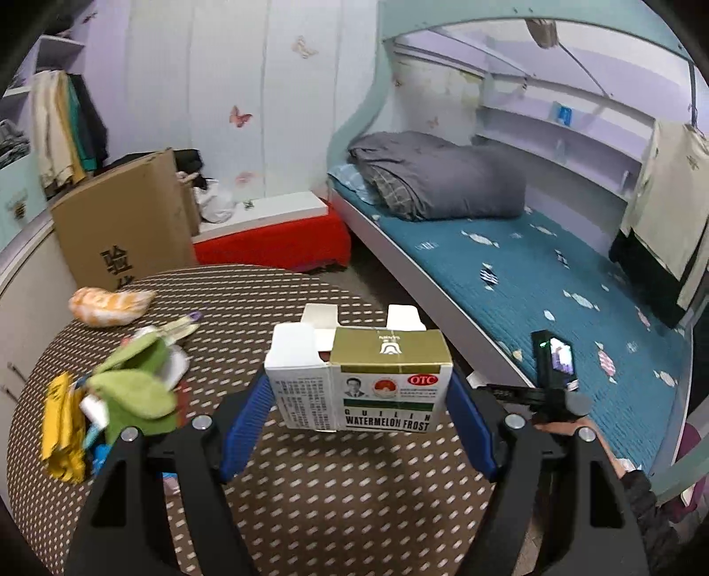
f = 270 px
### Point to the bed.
(532,275)

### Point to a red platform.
(275,244)

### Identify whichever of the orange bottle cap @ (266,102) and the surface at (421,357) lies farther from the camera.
no orange bottle cap in view

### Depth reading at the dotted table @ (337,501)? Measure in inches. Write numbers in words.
six inches

